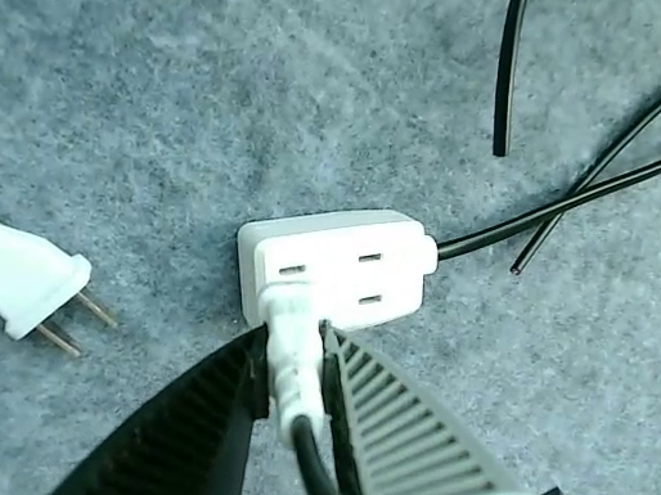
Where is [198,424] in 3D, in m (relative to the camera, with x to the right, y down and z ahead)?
(-0.023, 0.030, 0.098)

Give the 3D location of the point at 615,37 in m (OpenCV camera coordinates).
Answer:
(0.087, -0.064, 0.183)

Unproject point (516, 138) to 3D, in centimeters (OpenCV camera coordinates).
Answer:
(5.7, -3.4, 18.2)

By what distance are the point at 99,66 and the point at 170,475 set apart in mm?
95

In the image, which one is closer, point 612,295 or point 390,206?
point 390,206

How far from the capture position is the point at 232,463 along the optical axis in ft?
0.321

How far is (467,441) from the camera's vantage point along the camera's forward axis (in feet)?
0.307

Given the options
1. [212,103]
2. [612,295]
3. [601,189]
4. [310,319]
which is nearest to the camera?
[310,319]

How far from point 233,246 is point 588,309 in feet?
0.449

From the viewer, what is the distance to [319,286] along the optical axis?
5.92 inches

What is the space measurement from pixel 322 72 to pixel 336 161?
0.024 metres

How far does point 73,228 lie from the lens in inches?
5.70

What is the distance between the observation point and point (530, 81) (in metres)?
0.177

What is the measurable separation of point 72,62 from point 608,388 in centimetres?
22.2

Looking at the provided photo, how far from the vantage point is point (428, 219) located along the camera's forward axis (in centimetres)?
18.0

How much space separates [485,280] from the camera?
7.71 inches

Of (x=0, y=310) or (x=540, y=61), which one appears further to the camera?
(x=540, y=61)

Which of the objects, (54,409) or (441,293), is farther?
(441,293)

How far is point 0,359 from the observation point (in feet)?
0.488

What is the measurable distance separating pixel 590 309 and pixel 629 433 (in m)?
0.072

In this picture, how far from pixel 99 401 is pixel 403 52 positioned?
5.07 inches

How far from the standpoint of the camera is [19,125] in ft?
0.437

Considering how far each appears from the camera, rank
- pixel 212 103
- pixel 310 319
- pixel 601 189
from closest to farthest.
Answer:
pixel 310 319, pixel 212 103, pixel 601 189
